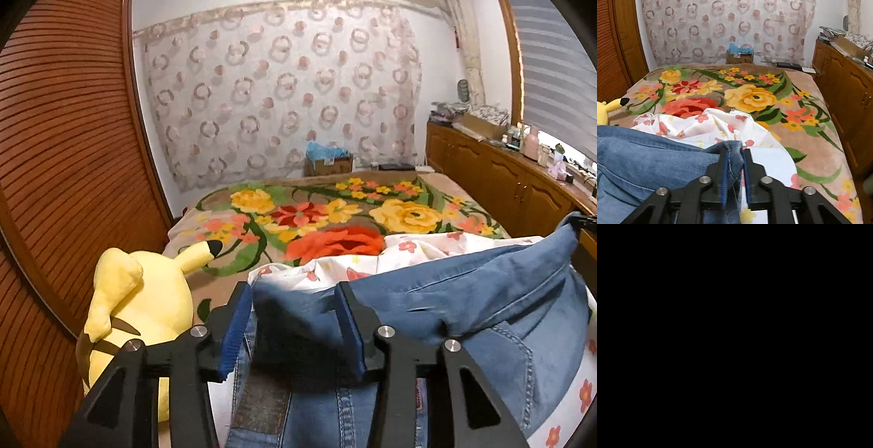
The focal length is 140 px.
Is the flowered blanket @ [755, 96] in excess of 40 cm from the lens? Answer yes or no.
Yes

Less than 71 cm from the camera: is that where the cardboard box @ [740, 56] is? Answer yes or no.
No

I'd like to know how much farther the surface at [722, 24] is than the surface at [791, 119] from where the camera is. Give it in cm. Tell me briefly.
The surface at [722, 24] sits 89 cm further back.

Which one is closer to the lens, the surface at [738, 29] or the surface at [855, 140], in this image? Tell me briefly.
Should be the surface at [855, 140].

